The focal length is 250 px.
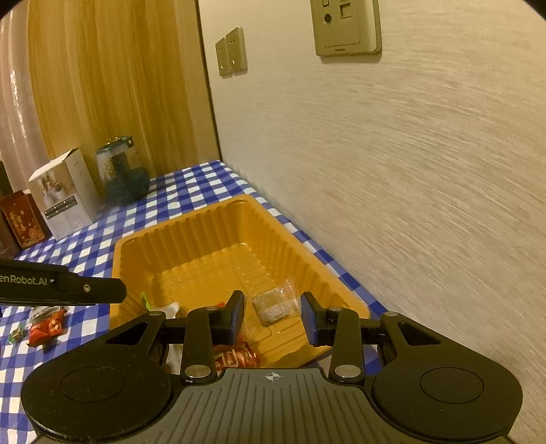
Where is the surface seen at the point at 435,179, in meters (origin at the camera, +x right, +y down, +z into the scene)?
(0.120, -0.041, 0.156)

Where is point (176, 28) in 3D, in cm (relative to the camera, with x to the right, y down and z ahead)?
(-25.7, -55.9, 48.6)

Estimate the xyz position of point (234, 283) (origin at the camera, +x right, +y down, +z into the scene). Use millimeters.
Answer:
(-47, 61, 320)

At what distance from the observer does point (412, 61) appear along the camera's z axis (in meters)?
0.128

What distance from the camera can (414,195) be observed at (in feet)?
0.592

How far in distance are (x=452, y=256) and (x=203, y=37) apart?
29.07 inches

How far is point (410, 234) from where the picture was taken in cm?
19.9

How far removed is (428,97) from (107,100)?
2.333 feet

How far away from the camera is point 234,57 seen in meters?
0.386

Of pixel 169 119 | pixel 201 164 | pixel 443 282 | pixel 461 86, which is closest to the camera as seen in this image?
pixel 461 86

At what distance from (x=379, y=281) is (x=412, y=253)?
6.5 centimetres

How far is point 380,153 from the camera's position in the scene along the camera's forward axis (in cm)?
19.9

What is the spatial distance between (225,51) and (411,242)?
1.587 ft

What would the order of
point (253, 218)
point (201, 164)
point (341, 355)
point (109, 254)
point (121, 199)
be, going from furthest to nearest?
point (201, 164) > point (121, 199) > point (109, 254) > point (253, 218) > point (341, 355)

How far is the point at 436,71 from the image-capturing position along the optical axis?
0.116 m

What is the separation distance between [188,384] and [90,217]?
63.8 cm

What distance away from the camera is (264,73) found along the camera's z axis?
1.076 ft

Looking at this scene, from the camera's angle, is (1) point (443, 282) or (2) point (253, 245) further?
(2) point (253, 245)

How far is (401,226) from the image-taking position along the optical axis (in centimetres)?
20.6

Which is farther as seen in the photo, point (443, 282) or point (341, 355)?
point (443, 282)

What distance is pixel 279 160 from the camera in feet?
1.286

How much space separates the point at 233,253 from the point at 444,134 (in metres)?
0.305

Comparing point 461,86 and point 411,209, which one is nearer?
point 461,86
